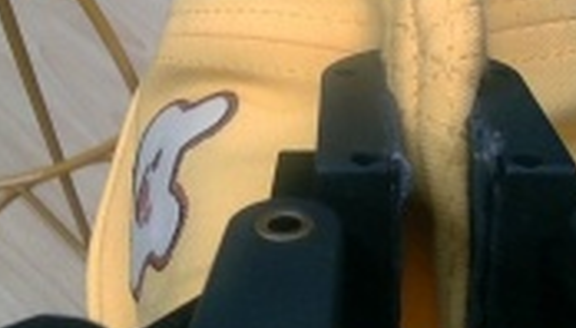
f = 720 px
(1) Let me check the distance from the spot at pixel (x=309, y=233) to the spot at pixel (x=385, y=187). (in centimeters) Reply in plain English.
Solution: The spot at pixel (x=309, y=233) and the spot at pixel (x=385, y=187) sit about 1.2 centimeters from each other.
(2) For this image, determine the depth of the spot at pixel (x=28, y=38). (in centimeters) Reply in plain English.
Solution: The estimated depth of the spot at pixel (x=28, y=38) from the camera is 53.7 centimeters.
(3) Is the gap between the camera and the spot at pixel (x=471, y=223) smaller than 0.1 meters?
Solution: Yep.
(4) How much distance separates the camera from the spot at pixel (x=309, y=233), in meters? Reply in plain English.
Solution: Seen from the camera, the spot at pixel (x=309, y=233) lies at a depth of 0.072 meters.
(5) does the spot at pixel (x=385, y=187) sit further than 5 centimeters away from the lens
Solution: Yep.
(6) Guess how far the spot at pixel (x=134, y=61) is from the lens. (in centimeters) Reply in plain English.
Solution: From the lens, the spot at pixel (x=134, y=61) is about 52.1 centimeters away.
